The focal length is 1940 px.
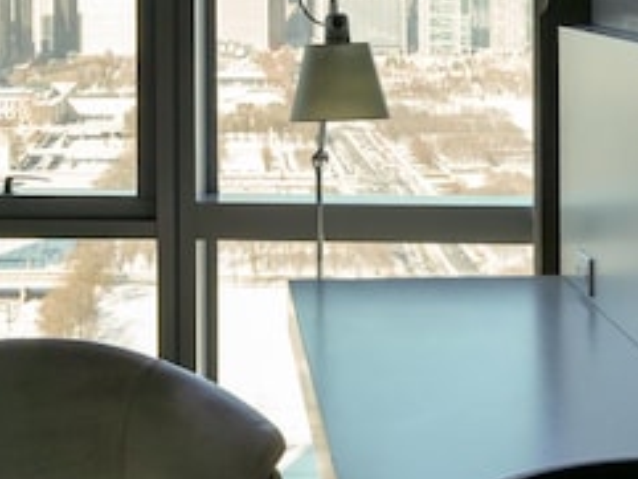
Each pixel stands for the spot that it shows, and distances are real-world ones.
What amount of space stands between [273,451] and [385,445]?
32.9 inches

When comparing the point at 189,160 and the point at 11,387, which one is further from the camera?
the point at 189,160

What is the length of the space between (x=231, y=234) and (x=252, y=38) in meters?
0.48

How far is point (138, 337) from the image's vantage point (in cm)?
471

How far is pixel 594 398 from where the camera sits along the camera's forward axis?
9.53ft

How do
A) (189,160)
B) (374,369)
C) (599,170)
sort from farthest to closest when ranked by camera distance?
(189,160), (599,170), (374,369)

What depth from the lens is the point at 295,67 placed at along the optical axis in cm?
468

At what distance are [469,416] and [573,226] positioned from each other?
4.71 feet

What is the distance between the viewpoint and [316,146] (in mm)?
4656

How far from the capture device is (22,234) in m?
4.63

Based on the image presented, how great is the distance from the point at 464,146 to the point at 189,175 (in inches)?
26.1

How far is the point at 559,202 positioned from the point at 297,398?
2.64 ft

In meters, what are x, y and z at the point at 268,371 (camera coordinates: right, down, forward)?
(-0.12, 0.32, 4.69)

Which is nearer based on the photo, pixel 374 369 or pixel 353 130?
pixel 374 369

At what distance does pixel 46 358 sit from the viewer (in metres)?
3.71

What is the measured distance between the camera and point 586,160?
400 cm

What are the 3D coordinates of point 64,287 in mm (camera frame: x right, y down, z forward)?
(-621, 116, 4709)

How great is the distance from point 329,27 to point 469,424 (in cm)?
159

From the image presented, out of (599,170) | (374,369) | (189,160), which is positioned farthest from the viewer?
(189,160)

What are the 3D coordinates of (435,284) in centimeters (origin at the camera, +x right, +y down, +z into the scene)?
(24, 10, 410)

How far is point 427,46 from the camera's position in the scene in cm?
468

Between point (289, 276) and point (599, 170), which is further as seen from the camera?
point (289, 276)

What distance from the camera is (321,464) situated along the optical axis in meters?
2.75
